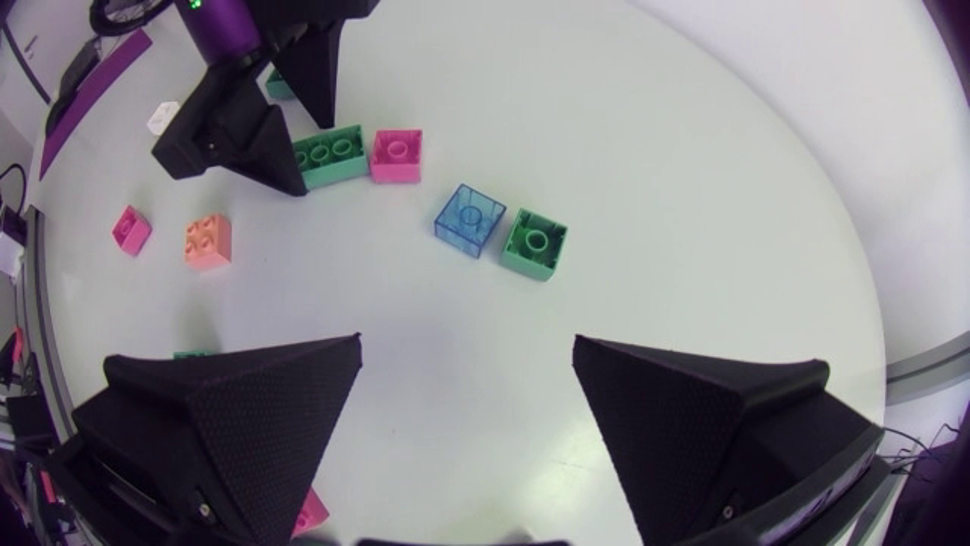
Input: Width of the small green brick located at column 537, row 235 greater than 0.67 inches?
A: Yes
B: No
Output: A
